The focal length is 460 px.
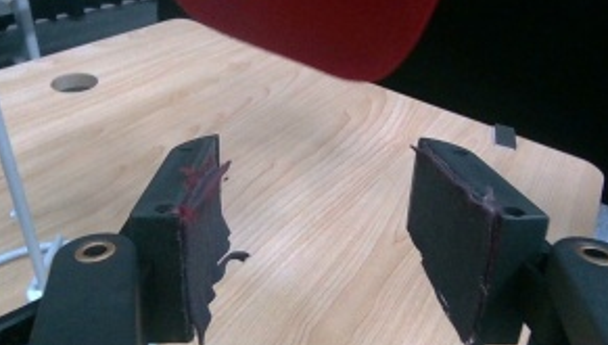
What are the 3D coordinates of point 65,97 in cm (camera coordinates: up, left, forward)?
(8.0, 25.4, 46.5)

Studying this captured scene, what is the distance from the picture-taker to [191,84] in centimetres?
52.1

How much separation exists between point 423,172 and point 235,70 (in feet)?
1.627

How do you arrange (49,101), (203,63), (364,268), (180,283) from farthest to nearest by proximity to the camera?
(203,63) > (49,101) > (364,268) > (180,283)

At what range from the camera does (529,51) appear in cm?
117.0

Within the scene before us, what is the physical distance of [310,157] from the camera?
429 mm

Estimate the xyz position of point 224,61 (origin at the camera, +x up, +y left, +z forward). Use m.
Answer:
(0.145, 0.104, 0.583)

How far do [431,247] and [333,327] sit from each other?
200mm

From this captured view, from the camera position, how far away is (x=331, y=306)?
295mm

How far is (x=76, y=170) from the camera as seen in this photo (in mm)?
371

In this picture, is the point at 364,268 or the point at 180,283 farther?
the point at 364,268

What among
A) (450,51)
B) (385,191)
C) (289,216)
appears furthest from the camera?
(450,51)

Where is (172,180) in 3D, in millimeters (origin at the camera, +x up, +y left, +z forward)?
(-2, 25, 84)

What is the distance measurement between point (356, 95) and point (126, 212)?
12.29 inches

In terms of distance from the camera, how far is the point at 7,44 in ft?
6.149

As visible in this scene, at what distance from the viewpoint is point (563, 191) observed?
432 millimetres

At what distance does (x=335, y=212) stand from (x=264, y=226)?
62 millimetres

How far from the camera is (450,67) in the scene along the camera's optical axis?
129.7 cm

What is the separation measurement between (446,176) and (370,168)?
0.336 meters

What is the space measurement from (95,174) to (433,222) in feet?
1.111

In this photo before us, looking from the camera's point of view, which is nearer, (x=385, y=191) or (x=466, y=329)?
(x=466, y=329)

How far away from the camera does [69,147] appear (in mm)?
395

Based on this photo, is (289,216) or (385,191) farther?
(385,191)
